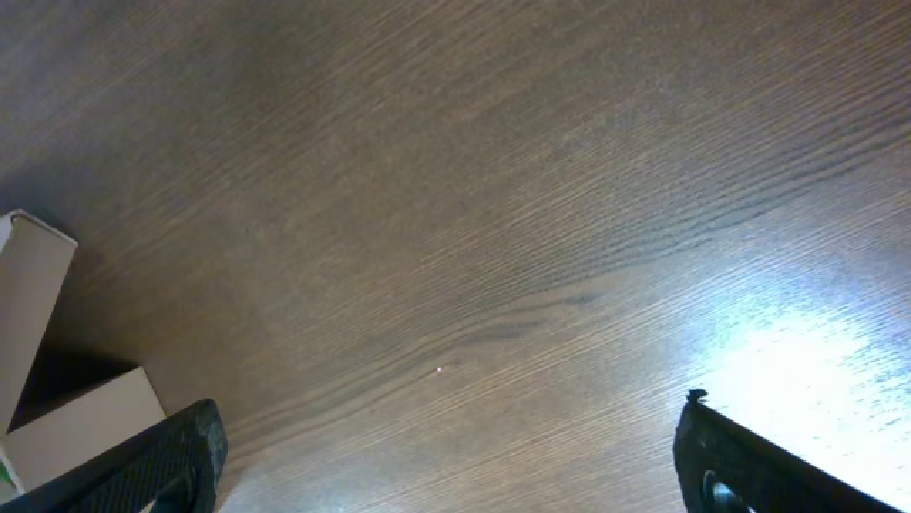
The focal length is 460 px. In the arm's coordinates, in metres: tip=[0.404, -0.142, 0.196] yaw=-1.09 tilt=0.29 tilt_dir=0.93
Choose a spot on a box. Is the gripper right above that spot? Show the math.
Box: at (111, 411)
Going straight down, the gripper lands at: (494, 256)
Error right in the image: about -0.266 m
Error up in the image: about -0.114 m
Image right, in the arm's axes = (cos(yaw), sin(yaw)) = (cos(-1.09), sin(-1.09)) = (0.462, -0.887)
Image up, in the arm's axes = (-sin(yaw), cos(yaw)) = (0.887, 0.462)
Move = error right * image right + error up * image up = -0.266 * (0.462, -0.887) + (-0.114) * (0.887, 0.462) = (-0.224, 0.183) m
Target = tip + move = (0.404, -0.142) + (-0.224, 0.183) = (0.180, 0.041) m
Length of the move = sqrt((-0.224)^2 + 0.183^2) = 0.289 m
Lined up (within 0.02 m)? 0.289 >= 0.02, so no
